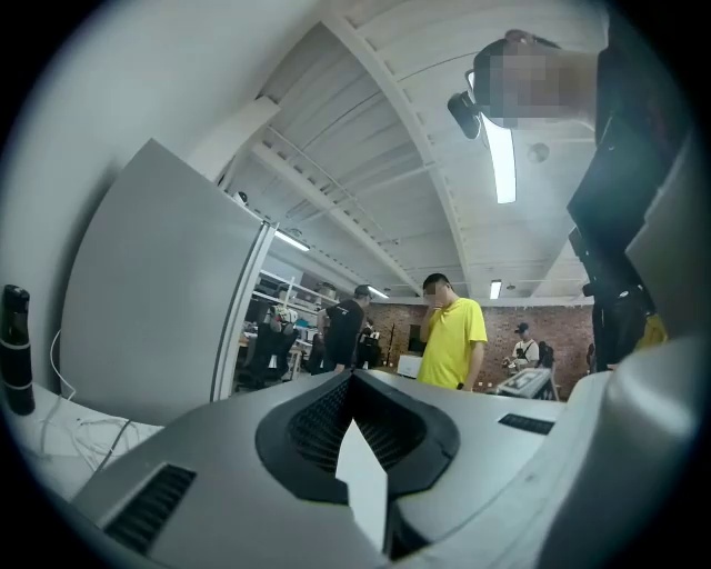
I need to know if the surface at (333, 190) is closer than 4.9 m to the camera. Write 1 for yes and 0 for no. 1
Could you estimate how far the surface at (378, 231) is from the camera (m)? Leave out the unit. 2.89
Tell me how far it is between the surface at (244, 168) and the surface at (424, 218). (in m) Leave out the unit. 2.74
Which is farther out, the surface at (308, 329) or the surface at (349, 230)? surface at (308, 329)
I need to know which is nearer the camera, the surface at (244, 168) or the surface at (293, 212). surface at (244, 168)
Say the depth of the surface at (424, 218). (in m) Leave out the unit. 2.30
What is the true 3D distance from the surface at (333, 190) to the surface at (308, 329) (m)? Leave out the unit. 2.77
